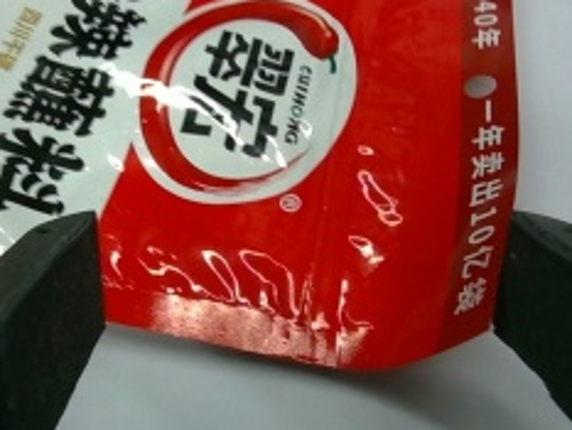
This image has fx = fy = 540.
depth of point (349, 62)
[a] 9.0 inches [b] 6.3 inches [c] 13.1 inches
b
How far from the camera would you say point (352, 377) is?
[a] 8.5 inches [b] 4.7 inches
b
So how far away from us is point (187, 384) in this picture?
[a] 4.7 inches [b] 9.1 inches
a
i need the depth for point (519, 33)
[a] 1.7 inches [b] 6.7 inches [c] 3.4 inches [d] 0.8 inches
b
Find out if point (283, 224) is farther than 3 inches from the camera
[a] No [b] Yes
b
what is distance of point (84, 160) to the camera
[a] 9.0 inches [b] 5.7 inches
b
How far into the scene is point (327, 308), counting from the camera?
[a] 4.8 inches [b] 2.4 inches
a
